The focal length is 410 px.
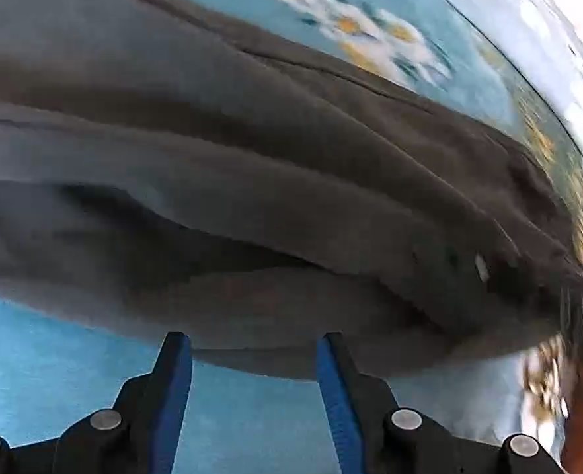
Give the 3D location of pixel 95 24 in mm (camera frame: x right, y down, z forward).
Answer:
(-85, -96, 148)

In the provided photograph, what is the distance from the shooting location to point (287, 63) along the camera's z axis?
0.237 m

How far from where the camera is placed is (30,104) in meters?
0.137

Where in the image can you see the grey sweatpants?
(134, 129)

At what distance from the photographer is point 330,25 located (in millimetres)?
284

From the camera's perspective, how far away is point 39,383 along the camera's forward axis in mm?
132

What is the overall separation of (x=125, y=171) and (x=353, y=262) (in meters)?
0.114

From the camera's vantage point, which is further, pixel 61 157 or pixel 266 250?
pixel 266 250

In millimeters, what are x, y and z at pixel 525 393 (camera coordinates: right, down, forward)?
(232, 150, 329)

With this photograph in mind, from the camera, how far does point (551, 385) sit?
0.367m

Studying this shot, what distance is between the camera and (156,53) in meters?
0.160

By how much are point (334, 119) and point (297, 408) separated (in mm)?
143

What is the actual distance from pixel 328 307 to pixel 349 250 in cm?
3.1

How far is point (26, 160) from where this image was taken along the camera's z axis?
0.434 feet

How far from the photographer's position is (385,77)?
0.987 ft

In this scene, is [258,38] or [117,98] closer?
[117,98]

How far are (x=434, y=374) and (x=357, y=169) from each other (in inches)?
6.06

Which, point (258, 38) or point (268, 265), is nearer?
point (268, 265)
